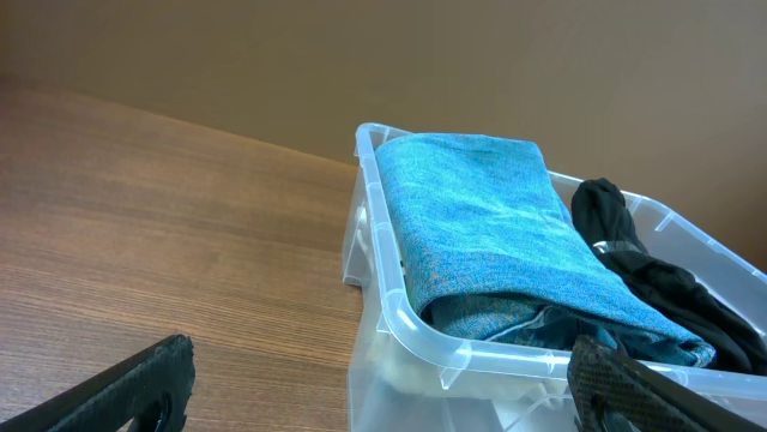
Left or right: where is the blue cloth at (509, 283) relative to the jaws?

Right

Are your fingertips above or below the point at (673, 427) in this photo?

Above

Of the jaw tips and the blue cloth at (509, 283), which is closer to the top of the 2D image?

The blue cloth at (509, 283)

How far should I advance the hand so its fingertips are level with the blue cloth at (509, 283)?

103 mm

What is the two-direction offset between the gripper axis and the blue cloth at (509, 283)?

Right: 69 mm; down: 53 mm

